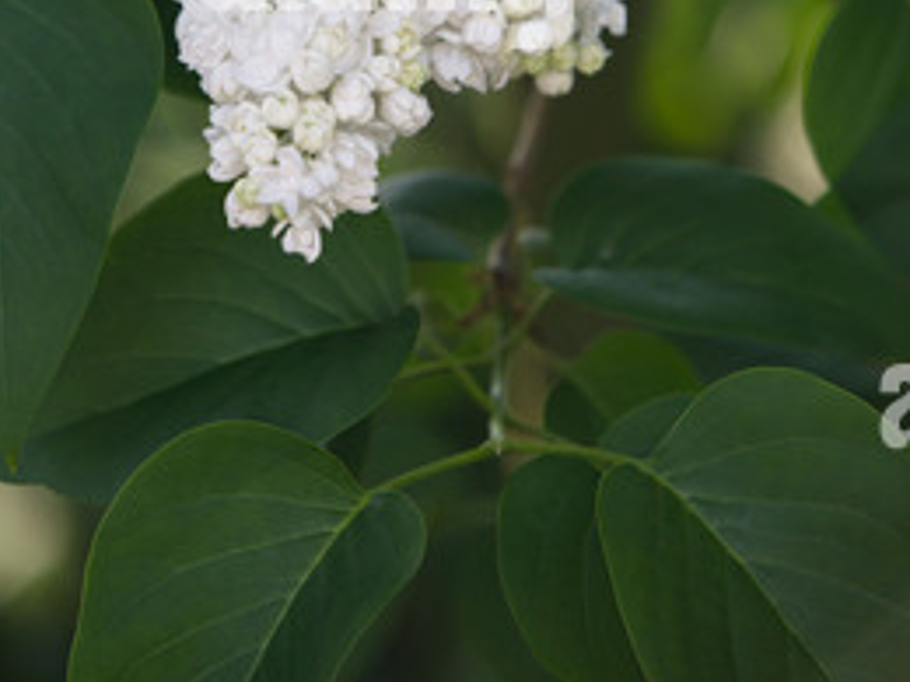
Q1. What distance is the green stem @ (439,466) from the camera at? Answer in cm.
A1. 53.6 cm

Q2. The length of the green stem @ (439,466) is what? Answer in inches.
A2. 1.0 in

